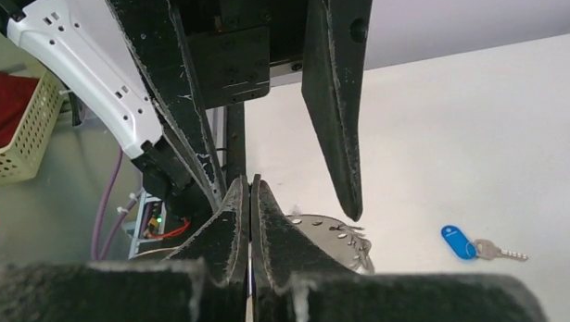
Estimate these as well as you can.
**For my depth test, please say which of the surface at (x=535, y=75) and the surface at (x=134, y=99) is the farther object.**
the surface at (x=535, y=75)

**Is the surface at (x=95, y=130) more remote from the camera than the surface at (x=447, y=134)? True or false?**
true

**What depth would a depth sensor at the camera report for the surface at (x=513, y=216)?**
roughly 50.3cm

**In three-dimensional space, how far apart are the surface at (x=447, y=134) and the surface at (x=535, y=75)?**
roughly 19.8cm

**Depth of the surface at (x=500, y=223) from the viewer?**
roughly 50.0cm

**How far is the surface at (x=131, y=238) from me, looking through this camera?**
roughly 55.7cm

